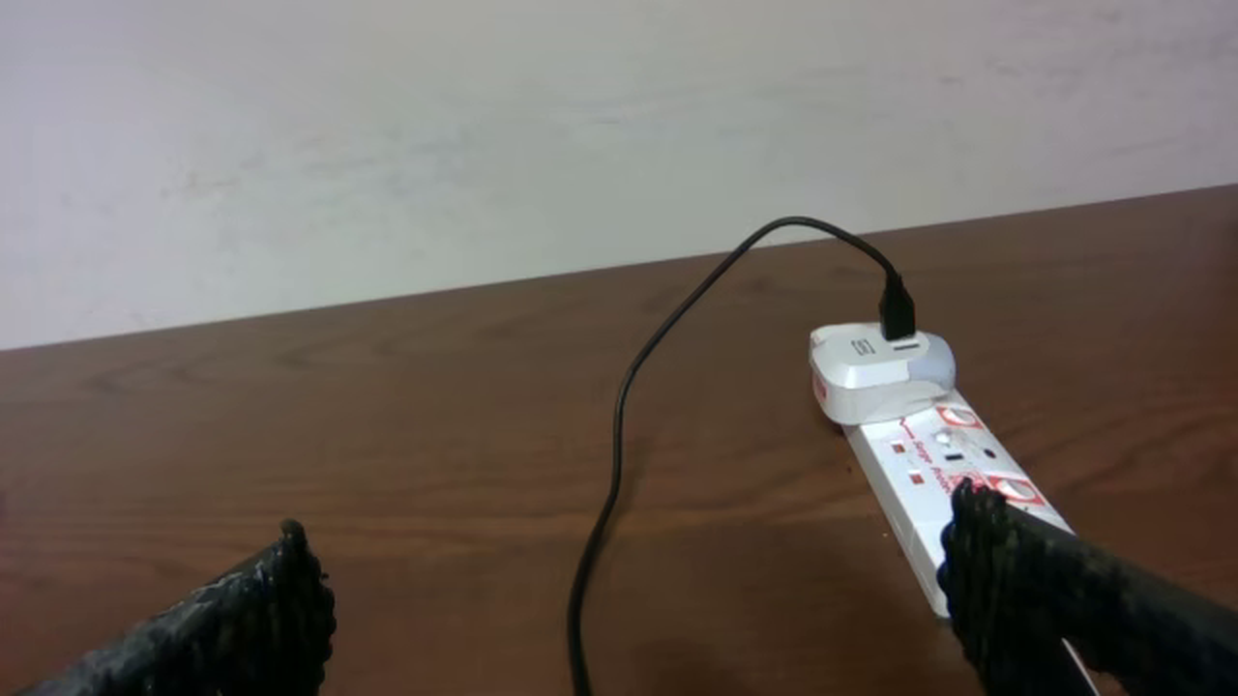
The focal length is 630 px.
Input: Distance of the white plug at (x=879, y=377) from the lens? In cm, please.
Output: Roughly 32.1 centimetres.
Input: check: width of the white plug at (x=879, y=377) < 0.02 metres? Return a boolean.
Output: False
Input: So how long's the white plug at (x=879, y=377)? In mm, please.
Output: I make the white plug at (x=879, y=377) about 70 millimetres.
